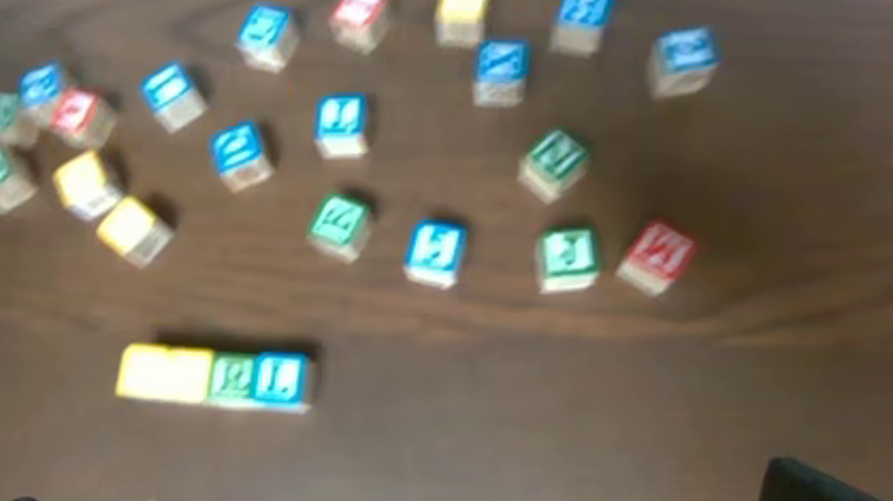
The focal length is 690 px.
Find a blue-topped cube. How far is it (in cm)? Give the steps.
Location: (435, 254)
Edges: (427, 284), (443, 222)
Span in the image = √((443 − 427)² + (284 − 222)²) = 64 px
Physical span ≈ 4.1 cm
Depth = focal length × physical span / span in the image = 690 × 4.1 / 64 = 44.2 cm
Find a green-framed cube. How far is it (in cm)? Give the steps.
Location: (567, 246)
Edges: (537, 262), (599, 256)
Span in the image = √((599 − 537)² + (262 − 256)²) = 62 px
Physical span ≈ 3.7 cm
Depth = focal length × physical span / span in the image = 690 × 3.7 / 62 = 41.2 cm
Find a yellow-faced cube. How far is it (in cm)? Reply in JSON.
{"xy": [463, 3], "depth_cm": 48.2}
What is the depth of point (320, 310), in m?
0.47
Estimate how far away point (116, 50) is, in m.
0.56
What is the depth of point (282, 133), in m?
0.51
